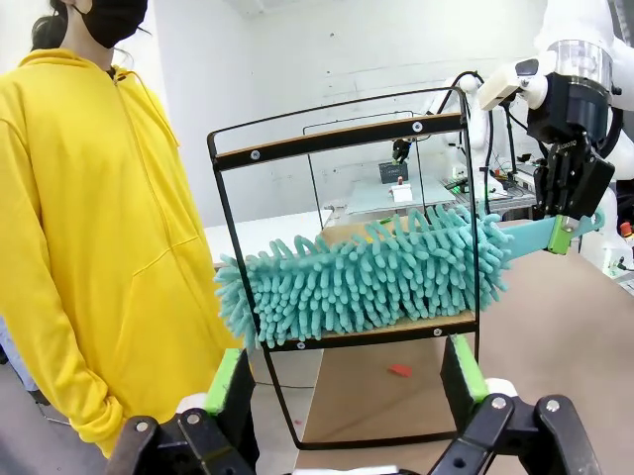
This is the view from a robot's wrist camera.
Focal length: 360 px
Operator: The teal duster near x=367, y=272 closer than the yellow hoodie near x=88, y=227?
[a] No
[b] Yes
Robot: [b]
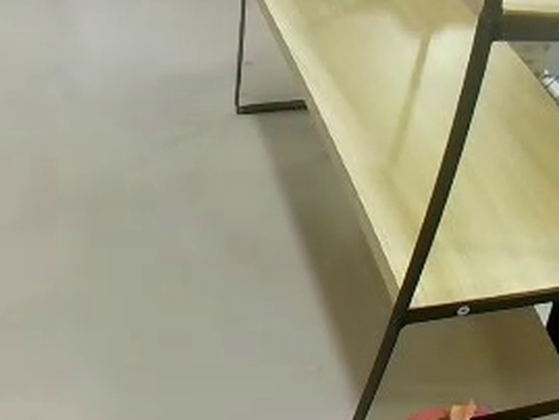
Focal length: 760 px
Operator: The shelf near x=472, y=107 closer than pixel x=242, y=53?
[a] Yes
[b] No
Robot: [a]
